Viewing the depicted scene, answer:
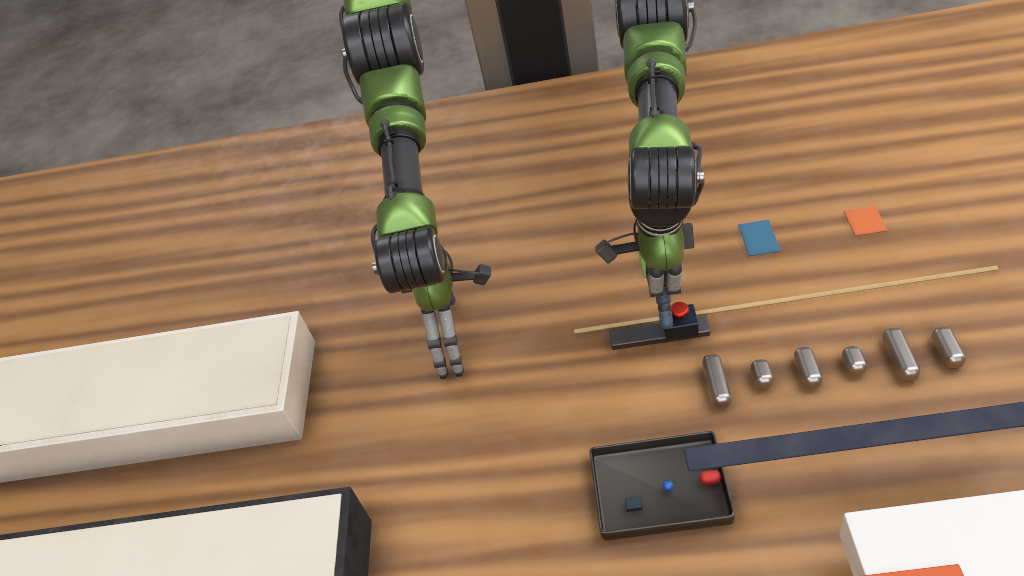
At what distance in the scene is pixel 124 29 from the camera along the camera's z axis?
3.89m

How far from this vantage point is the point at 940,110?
4.745 feet

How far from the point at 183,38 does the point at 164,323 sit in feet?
8.91

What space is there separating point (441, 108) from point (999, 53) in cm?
101.7

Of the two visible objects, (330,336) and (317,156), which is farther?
(317,156)

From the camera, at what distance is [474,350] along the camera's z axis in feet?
4.17

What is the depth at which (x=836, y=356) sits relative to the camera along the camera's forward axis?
1.16 meters

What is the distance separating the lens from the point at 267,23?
145.60 inches

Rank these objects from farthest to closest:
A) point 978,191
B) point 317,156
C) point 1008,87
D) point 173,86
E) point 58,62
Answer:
point 58,62 > point 173,86 > point 317,156 > point 1008,87 > point 978,191

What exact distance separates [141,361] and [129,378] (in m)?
0.03

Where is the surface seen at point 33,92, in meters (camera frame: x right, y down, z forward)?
(-2.026, -0.828, 3.646)

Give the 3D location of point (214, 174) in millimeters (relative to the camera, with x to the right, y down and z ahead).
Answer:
(-581, -222, 1682)

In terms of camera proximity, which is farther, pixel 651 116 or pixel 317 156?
pixel 317 156

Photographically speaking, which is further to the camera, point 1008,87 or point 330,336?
point 1008,87

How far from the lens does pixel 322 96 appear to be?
3240 mm

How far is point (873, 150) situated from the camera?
4.625ft

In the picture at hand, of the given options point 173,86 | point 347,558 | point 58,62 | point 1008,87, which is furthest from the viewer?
point 58,62

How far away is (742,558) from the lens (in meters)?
0.99

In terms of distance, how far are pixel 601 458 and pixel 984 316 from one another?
553 millimetres

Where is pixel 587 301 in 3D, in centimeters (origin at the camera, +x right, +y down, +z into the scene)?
(11.4, 2.0, 129.8)

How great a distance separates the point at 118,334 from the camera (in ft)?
4.68

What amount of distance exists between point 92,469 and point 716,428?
885 millimetres

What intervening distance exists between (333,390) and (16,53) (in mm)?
3532
